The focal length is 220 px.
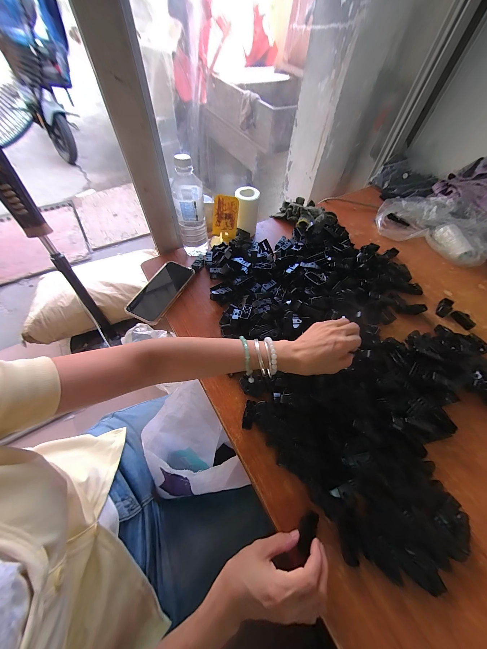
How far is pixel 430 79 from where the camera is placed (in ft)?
2.095

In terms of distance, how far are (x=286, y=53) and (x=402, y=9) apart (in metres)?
1.312

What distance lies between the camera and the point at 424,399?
1.228ft

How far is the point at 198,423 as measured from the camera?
20.24 inches

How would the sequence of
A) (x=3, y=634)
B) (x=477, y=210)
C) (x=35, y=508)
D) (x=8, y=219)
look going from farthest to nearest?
(x=8, y=219) → (x=477, y=210) → (x=35, y=508) → (x=3, y=634)

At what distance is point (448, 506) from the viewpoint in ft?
1.022

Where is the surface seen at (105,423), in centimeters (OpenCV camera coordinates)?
(-30.0, 21.4, 47.1)

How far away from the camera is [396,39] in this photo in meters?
0.668

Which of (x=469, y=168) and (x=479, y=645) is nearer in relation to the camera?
(x=479, y=645)

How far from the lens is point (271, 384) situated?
15.45 inches

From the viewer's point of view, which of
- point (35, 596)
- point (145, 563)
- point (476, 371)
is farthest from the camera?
point (476, 371)

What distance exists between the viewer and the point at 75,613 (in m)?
0.238

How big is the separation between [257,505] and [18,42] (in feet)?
9.915

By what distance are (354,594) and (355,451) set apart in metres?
0.158

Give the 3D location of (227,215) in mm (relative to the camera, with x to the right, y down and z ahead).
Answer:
(-38, -263, 526)

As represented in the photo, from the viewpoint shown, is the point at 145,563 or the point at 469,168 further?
the point at 469,168

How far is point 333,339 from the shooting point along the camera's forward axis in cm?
30.4

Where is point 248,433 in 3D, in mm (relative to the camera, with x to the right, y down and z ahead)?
(7, 181, 360)

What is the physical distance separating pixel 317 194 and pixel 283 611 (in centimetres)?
129.9

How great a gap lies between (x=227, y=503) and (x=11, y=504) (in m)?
0.399

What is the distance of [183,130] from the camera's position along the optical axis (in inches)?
17.66

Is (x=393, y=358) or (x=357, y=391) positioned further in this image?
(x=393, y=358)

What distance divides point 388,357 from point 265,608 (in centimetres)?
40.1
